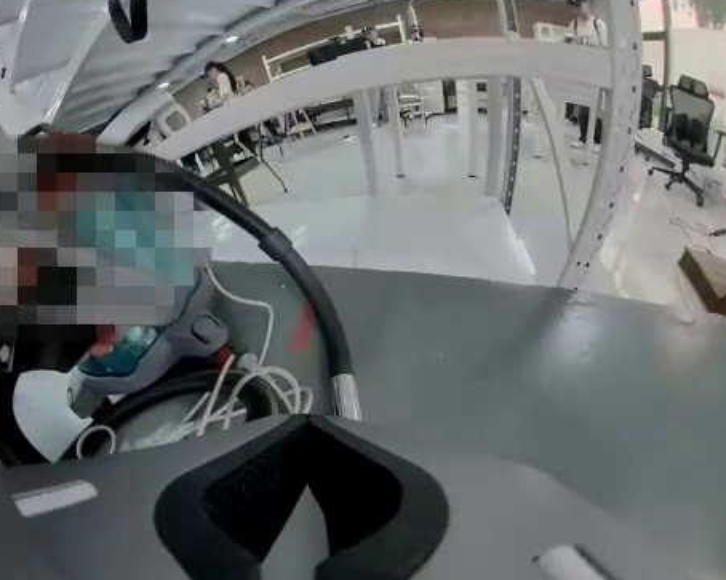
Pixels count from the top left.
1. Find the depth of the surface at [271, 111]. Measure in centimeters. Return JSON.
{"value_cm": 32.9}
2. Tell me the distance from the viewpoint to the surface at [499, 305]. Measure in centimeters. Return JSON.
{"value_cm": 38.3}
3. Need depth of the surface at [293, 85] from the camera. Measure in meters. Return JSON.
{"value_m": 0.297}
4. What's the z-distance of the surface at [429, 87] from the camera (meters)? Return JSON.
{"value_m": 3.674}
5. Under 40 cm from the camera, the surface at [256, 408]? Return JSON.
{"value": true}
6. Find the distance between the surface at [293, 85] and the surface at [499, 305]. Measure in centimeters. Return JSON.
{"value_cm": 47.5}
